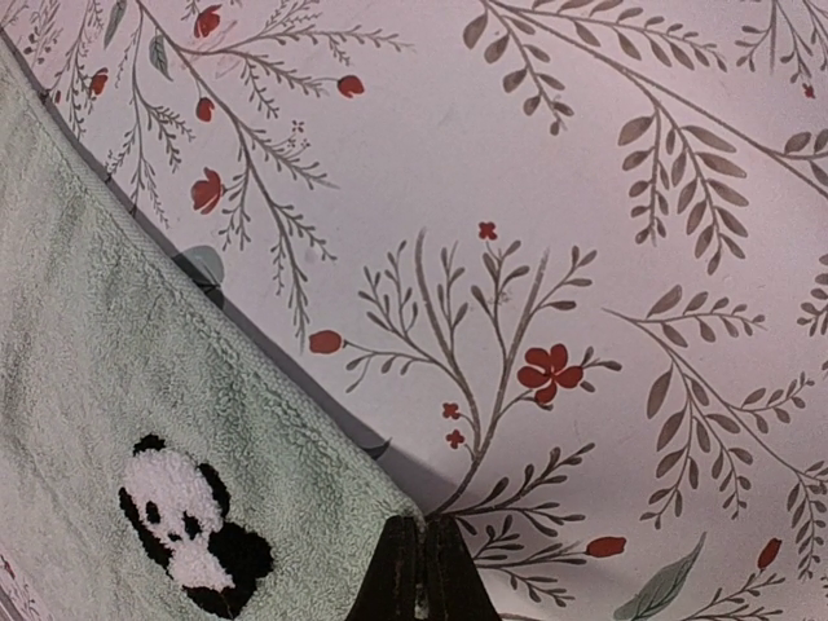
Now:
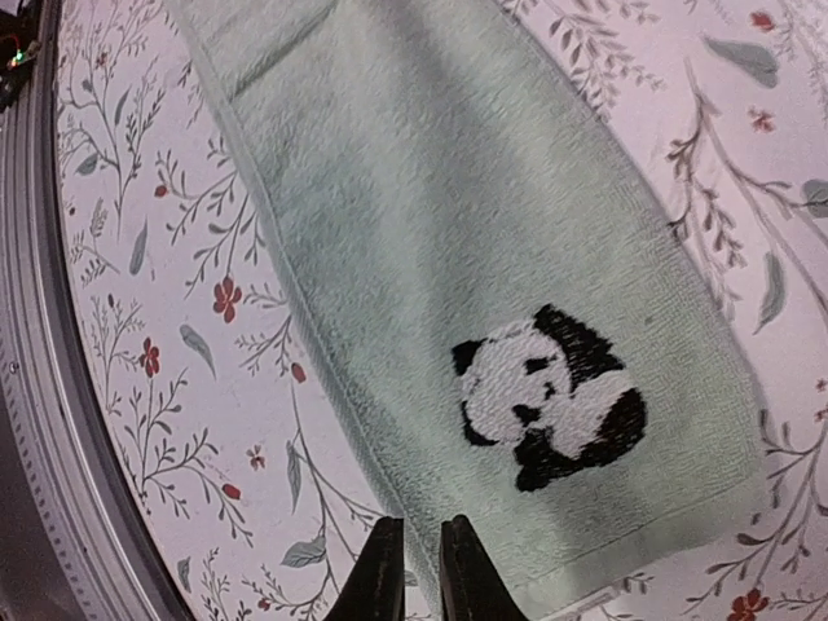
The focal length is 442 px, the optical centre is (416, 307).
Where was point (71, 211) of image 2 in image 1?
out of view
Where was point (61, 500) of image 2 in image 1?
out of view
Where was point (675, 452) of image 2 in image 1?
out of view
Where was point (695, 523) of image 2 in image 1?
out of view
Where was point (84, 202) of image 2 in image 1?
out of view
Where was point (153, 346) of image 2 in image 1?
[5, 560]
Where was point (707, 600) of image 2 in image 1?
out of view
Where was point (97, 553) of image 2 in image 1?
out of view
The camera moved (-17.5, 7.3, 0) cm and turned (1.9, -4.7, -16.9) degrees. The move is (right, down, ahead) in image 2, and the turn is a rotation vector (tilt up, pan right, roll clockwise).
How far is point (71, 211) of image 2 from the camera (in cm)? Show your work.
In image 1: out of view, so can't triangulate
Estimated depth ≈ 23.1 cm
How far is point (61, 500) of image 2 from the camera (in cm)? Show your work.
In image 1: out of view, so can't triangulate
Estimated depth ≈ 23.0 cm
